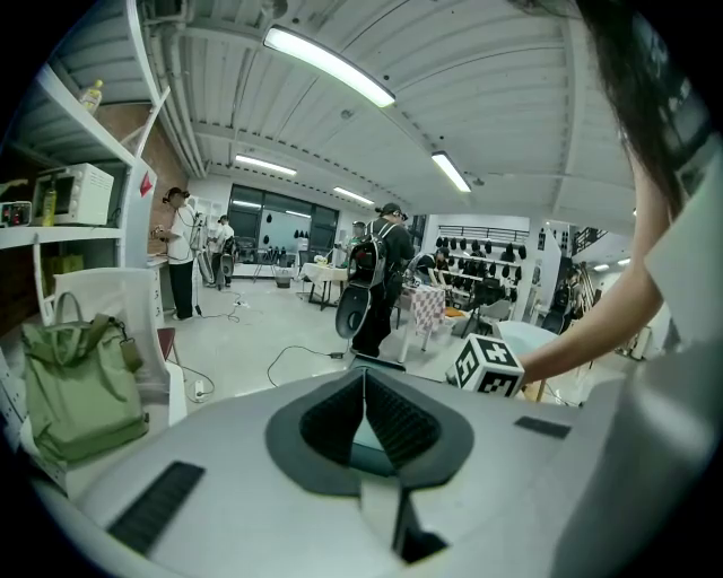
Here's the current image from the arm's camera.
[request] Tell me the distance from the viewpoint to point 491,161.
a: 1.9 m
b: 5.2 m
c: 3.1 m
[reply] a
[request] Tell me if point 212,254 is nearer to the camera than 7 m.
a: No
b: Yes
[reply] b
[request] How far does the camera sit from point 328,171?
a: 3.0 m
b: 4.5 m
[reply] a
[request] delta depth point 467,221 vs point 428,156?
a: 4.0 m
b: 2.2 m
[reply] a
[request] Depth reading at point 287,291?
a: 16.6 m
b: 3.6 m
c: 35.7 m
d: 7.7 m
[reply] b
[request] does point 293,178 exceed 2.9 m in distance from the camera
a: No
b: Yes
[reply] b
[request] Estimate how far point 467,221 lies from point 428,156 in the physical scene.
a: 8.3 m
b: 2.1 m
c: 5.2 m
d: 3.3 m
[reply] c
[request] If I drew a straight line from point 287,291 to point 491,161, how long would it be?
a: 16.8 m
b: 8.7 m
c: 4.5 m
[reply] c
